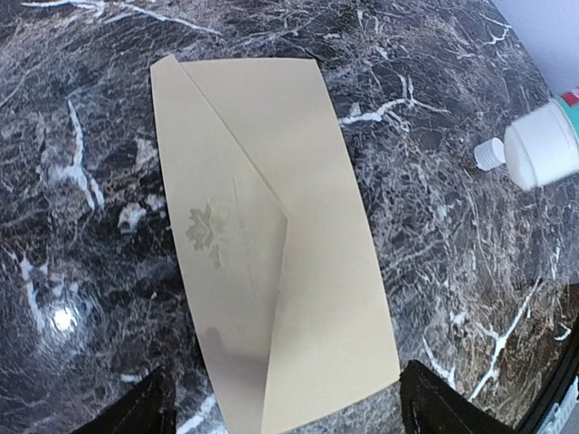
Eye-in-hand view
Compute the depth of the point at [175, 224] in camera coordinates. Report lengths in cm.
14.9 centimetres
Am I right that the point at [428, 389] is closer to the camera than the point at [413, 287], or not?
yes
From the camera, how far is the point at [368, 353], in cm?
16.6 centimetres
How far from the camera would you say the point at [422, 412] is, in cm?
7.4 centimetres
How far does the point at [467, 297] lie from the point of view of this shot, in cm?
20.0 centimetres
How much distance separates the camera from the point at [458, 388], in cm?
18.4 centimetres
